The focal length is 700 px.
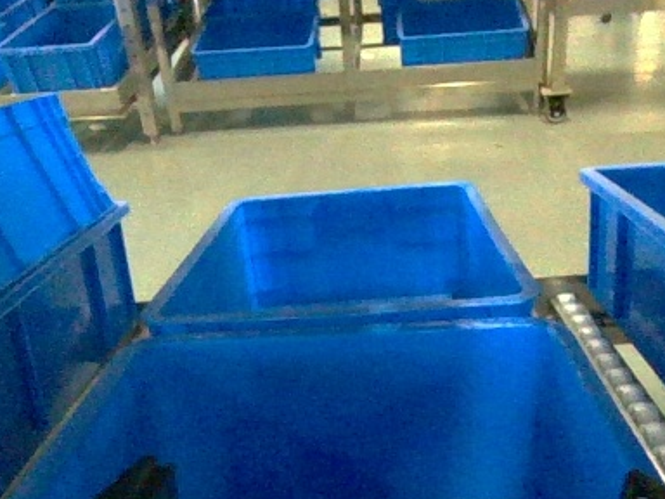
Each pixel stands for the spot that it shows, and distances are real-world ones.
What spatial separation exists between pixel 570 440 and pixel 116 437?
0.963 feet

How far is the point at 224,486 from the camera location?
0.552 meters

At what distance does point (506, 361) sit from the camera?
506mm

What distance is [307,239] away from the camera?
0.961m

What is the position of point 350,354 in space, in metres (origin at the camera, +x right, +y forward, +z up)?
(0.014, 0.518, -0.079)

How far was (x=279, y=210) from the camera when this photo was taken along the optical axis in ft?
3.125

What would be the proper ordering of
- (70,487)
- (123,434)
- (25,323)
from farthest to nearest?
(25,323)
(123,434)
(70,487)

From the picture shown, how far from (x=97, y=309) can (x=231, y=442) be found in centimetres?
39.6

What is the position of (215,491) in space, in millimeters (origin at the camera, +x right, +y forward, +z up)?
(-95, 553, -196)

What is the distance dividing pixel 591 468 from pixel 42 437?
1.767 feet

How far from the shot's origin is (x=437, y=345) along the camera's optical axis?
51.1cm

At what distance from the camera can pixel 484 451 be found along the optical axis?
0.527 metres

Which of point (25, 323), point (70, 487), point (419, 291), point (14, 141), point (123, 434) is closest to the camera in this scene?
point (70, 487)

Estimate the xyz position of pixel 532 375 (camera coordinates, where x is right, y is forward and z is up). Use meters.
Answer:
(0.146, 0.503, -0.092)

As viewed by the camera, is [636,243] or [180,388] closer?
[180,388]

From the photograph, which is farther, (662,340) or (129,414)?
(662,340)

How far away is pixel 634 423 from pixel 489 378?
9.96 inches

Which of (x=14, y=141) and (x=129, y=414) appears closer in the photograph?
(x=129, y=414)

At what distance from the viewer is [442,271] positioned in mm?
949

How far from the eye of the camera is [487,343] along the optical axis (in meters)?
0.506

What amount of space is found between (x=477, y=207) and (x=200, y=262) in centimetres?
32.2

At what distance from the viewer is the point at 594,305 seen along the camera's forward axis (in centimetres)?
92.8

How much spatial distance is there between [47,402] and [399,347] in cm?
40.3
